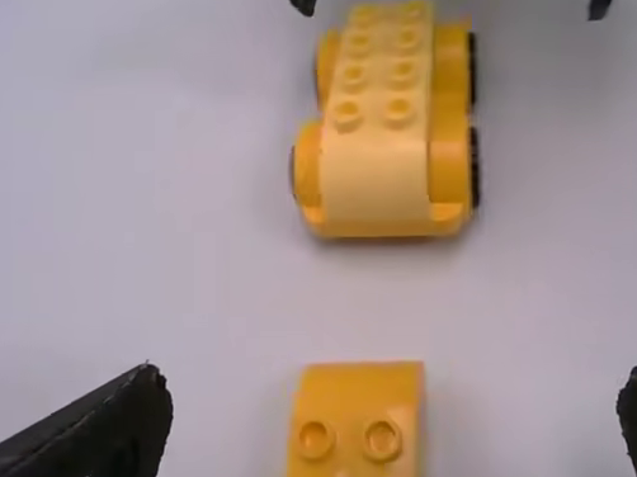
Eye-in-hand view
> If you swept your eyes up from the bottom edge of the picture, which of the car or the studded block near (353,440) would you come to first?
the studded block
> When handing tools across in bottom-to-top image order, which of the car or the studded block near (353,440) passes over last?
the car
